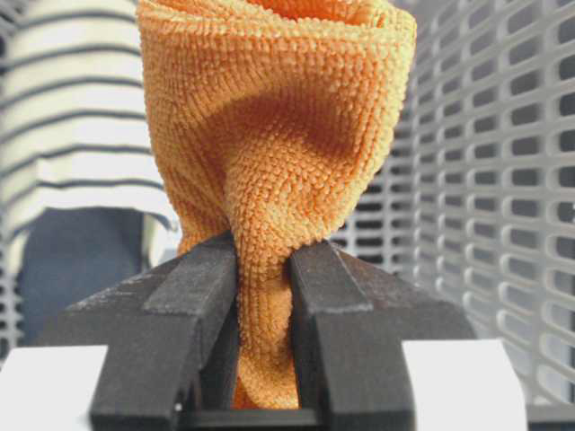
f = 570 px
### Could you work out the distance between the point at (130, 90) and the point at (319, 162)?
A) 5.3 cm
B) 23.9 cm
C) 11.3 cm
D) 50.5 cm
B

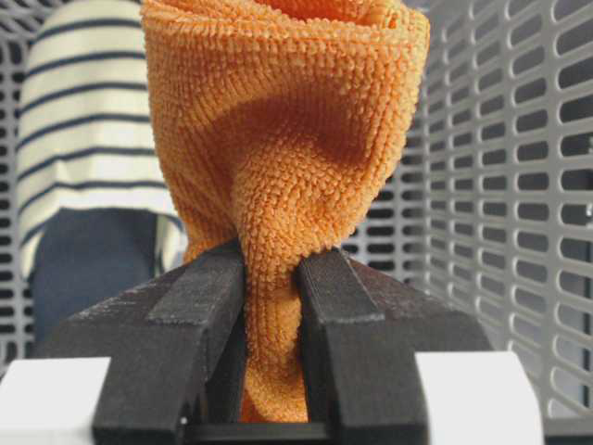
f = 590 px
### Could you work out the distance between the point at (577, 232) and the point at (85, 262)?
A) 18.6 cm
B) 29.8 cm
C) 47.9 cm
B

